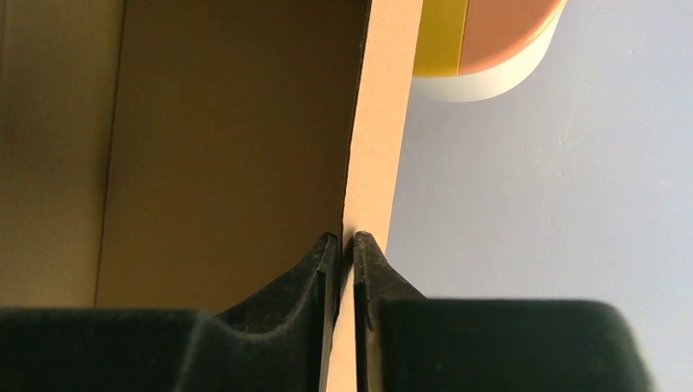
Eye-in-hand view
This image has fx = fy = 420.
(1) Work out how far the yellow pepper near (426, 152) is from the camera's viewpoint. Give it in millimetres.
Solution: Yellow pepper not visible
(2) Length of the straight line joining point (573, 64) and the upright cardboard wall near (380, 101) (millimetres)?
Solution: 457 mm
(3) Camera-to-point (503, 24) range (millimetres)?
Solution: 325 mm
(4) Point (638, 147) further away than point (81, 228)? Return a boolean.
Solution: True
